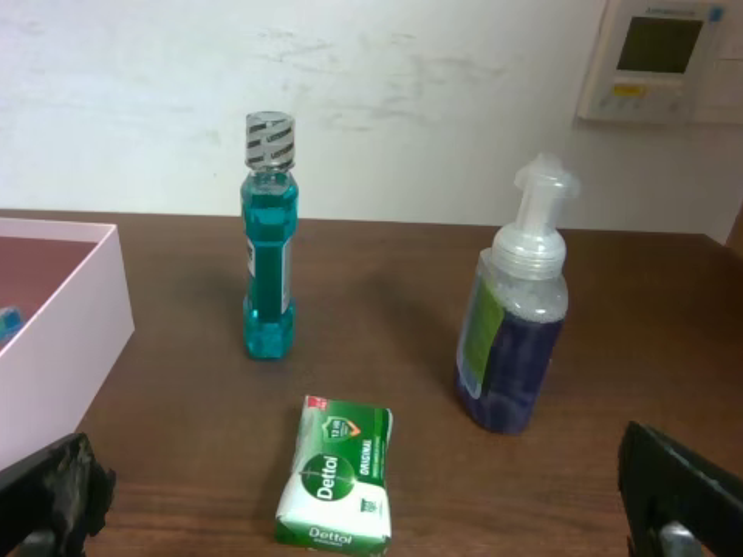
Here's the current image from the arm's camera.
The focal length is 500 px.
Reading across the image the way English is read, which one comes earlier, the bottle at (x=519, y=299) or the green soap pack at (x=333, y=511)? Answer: the green soap pack
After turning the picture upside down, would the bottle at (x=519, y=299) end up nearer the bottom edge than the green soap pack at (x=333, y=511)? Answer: yes
